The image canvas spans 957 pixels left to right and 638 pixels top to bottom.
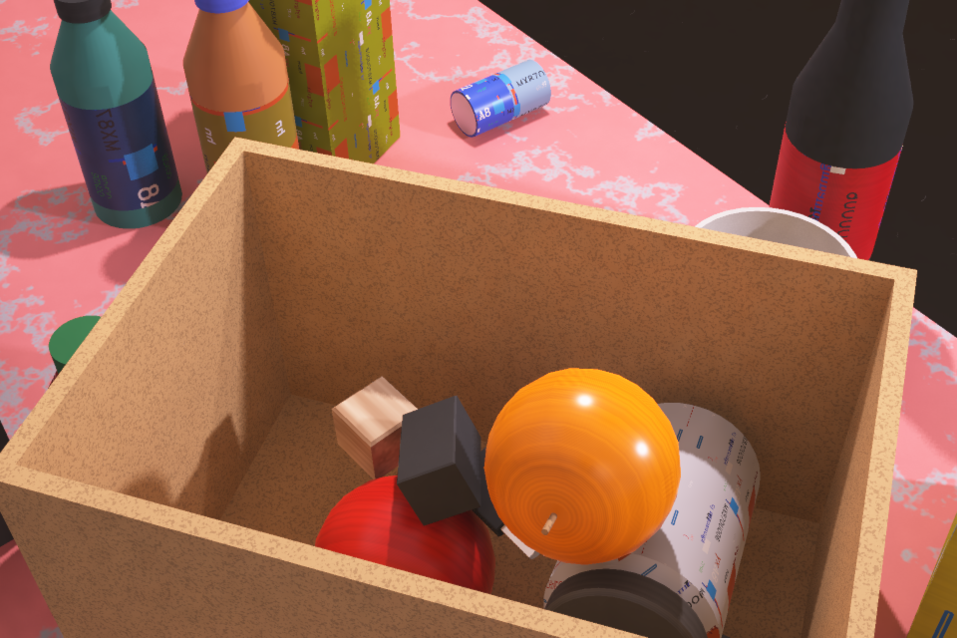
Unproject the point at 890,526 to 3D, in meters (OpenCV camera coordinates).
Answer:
(0.203, 0.102, 0.613)

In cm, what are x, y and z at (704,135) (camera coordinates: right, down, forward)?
(38.7, -31.5, 213.4)

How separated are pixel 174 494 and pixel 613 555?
21.9 cm

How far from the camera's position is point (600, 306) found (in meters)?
0.555

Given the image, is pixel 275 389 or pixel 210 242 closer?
pixel 210 242

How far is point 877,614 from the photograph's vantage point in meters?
0.580

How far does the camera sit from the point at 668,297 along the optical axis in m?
0.538

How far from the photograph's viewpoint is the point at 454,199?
1.763 feet

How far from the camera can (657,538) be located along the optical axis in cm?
48.2

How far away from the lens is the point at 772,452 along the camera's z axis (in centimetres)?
58.6

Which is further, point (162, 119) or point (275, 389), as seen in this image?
point (162, 119)

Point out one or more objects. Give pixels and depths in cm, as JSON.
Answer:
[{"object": "bottle", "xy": [114, 116], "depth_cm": 71.8}, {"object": "block", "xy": [440, 461], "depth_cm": 50.2}]

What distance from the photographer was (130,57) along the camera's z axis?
708 millimetres

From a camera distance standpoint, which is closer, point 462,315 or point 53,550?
point 53,550

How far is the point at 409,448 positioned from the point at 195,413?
0.367 feet

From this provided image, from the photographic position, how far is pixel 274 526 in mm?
617

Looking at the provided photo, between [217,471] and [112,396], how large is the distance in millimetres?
123

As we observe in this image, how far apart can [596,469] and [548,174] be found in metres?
0.403
